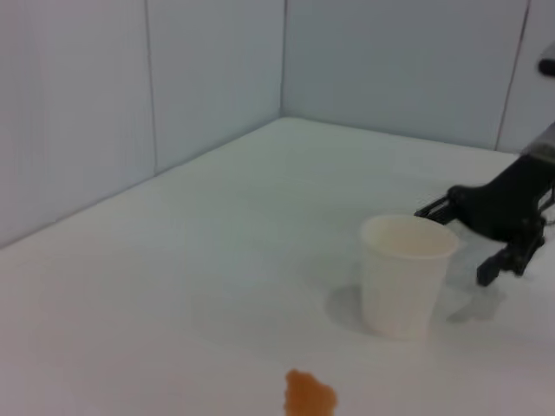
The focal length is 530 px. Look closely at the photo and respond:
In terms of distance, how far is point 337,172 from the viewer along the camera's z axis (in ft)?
2.514

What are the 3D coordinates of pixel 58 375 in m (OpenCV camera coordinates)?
(-0.145, 0.113, 0.362)

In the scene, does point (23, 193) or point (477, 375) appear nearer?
point (477, 375)

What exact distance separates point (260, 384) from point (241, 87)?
23.79 inches

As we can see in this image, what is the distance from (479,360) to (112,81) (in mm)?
466

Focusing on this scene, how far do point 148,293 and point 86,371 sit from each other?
0.329ft

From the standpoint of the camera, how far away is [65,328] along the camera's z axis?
40.9 centimetres

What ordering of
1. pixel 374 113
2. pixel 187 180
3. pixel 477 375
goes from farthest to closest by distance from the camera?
pixel 374 113, pixel 187 180, pixel 477 375

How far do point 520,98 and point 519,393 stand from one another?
0.621m

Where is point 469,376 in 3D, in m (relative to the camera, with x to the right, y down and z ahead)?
(0.143, 0.120, 0.385)

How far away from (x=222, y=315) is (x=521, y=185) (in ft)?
0.877

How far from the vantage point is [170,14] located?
0.664m

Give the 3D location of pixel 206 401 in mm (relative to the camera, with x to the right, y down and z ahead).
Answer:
(-42, 126, 348)

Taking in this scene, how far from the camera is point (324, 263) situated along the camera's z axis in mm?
522

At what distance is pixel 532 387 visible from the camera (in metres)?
0.379

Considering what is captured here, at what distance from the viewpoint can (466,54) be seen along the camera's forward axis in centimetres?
86.8

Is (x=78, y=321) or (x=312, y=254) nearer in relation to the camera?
(x=78, y=321)

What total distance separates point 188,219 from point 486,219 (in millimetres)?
313

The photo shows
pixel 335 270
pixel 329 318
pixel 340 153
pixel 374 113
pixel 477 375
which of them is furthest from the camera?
pixel 374 113

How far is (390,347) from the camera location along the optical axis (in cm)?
40.9

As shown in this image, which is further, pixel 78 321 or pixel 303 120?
pixel 303 120

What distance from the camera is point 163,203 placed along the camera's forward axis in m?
0.632

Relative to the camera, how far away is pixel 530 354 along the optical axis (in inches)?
16.24
